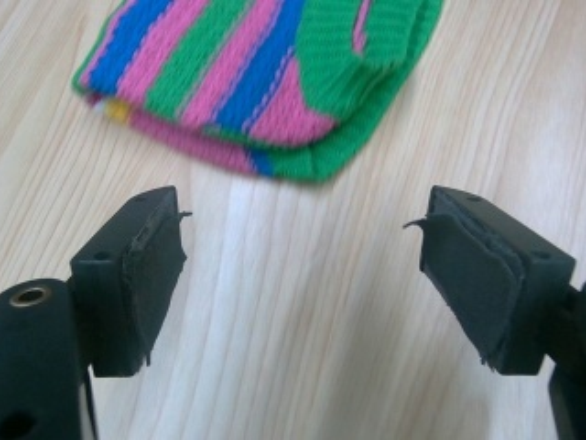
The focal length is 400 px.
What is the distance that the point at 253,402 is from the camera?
0.445 feet

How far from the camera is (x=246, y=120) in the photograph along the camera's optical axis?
6.39 inches

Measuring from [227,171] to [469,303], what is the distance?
10.8cm

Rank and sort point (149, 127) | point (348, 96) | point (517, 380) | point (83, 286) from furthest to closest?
point (149, 127) > point (348, 96) > point (517, 380) > point (83, 286)

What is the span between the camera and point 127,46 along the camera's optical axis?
0.596ft

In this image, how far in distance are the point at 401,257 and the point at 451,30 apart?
9.9 centimetres

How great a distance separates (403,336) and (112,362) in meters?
0.093

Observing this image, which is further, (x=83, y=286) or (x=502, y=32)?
(x=502, y=32)

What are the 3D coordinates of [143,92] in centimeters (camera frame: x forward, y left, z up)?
(17.4, 6.7, 5.7)

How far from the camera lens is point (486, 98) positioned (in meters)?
0.155

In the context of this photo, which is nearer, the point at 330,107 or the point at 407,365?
the point at 407,365

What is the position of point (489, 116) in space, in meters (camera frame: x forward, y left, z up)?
(0.152, -0.074, 0.039)

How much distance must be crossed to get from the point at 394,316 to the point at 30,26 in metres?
0.249

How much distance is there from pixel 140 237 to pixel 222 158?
9.0cm

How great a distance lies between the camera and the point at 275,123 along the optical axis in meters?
0.160

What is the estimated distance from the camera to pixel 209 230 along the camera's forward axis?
15.8 cm

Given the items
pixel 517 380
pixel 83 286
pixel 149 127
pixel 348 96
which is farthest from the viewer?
pixel 149 127

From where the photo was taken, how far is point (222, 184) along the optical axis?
164 millimetres

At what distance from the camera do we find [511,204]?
0.141 m

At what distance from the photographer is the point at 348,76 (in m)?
0.158

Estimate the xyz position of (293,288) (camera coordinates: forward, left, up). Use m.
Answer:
(0.145, 0.000, -0.025)

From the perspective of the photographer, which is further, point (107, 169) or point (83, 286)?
point (107, 169)

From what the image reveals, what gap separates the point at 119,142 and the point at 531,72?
17.5cm
